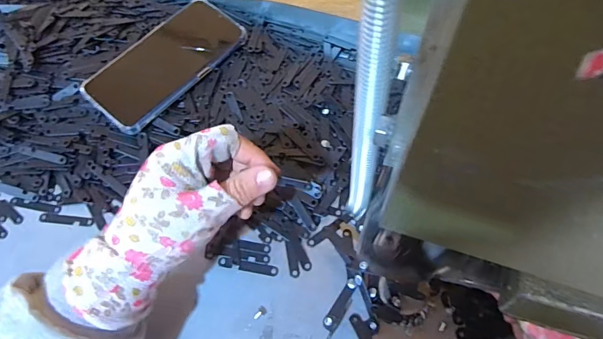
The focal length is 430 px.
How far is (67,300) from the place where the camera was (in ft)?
0.857

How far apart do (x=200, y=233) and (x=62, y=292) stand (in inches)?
3.61

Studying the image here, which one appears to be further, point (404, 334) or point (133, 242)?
point (404, 334)

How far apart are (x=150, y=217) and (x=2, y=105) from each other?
0.279 metres

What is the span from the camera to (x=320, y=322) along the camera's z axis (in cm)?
34.3

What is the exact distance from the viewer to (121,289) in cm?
26.7

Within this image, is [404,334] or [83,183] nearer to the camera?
[404,334]

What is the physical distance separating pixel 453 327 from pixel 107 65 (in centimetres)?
40.1

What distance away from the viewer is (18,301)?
260 mm

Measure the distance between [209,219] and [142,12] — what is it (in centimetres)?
31.9

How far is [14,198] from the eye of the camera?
0.406 m

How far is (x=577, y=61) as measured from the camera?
0.061 metres

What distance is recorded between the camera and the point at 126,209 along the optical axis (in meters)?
0.271

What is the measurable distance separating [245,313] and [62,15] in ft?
1.242

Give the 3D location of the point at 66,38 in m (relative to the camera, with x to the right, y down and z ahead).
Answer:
(-0.252, -0.141, 0.456)

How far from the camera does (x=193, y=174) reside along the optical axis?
27.8 cm

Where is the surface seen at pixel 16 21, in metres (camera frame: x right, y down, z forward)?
(-0.308, -0.161, 0.460)

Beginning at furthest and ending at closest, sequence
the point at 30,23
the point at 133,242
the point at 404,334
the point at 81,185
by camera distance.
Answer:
1. the point at 30,23
2. the point at 81,185
3. the point at 404,334
4. the point at 133,242

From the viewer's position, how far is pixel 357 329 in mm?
341

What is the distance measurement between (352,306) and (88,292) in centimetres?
19.7

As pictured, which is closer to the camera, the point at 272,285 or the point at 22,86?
the point at 272,285

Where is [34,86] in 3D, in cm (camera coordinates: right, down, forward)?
(-26.9, -8.4, 42.9)

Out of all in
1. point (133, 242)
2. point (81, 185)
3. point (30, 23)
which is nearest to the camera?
point (133, 242)
